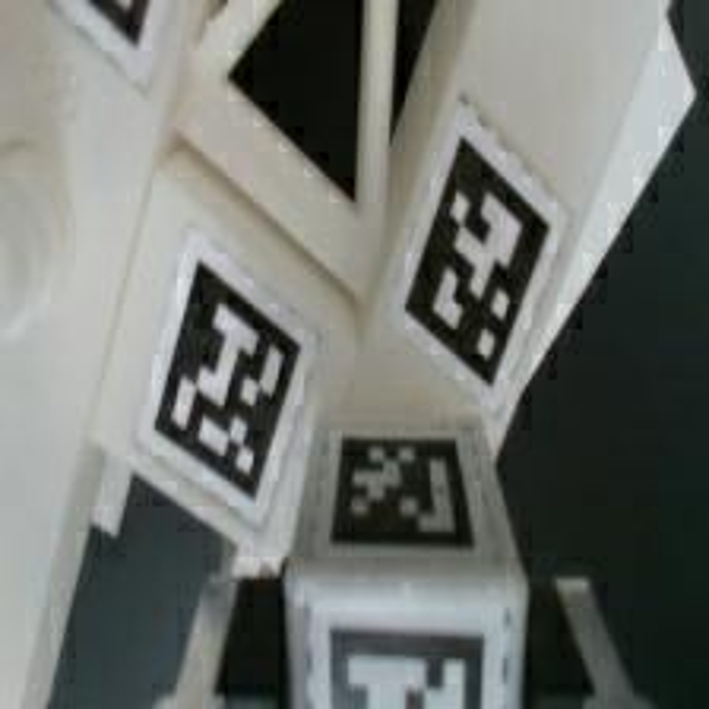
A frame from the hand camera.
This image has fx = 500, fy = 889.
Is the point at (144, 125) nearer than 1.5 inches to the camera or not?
no

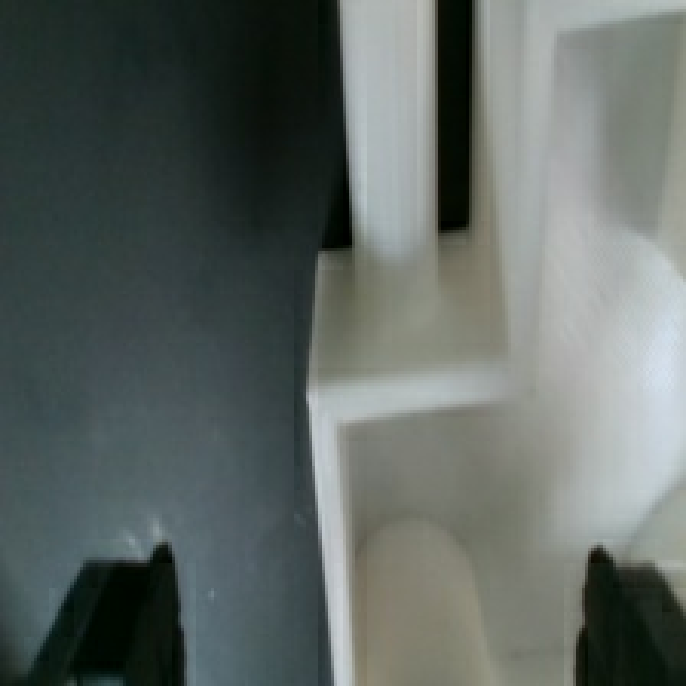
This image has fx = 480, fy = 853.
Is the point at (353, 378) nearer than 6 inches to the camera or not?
yes

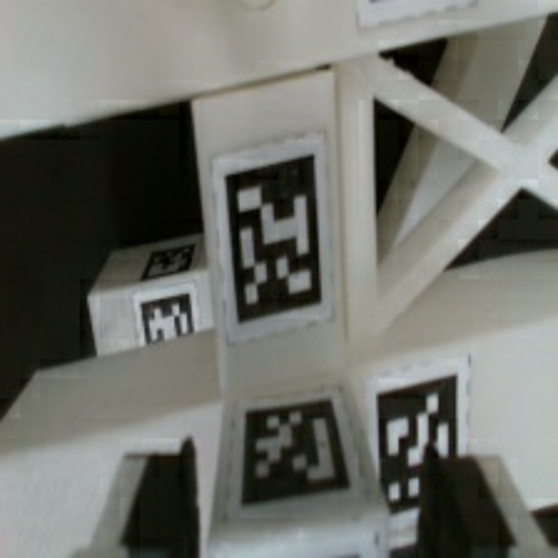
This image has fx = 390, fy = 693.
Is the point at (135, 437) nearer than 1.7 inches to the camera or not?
no

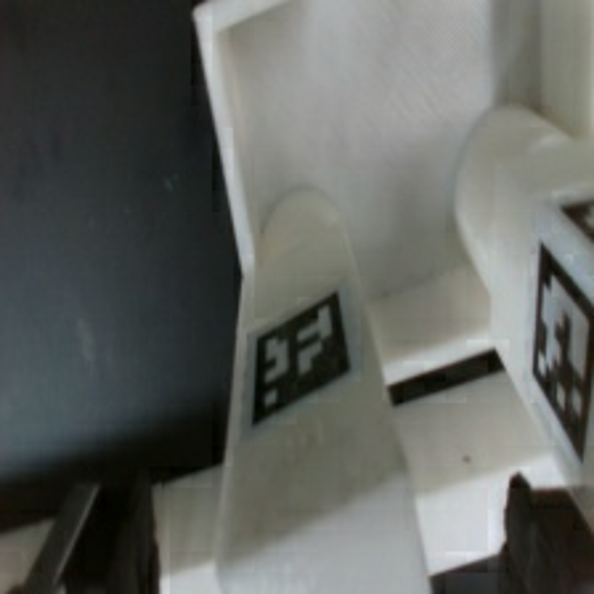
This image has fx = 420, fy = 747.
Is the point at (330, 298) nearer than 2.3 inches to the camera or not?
no

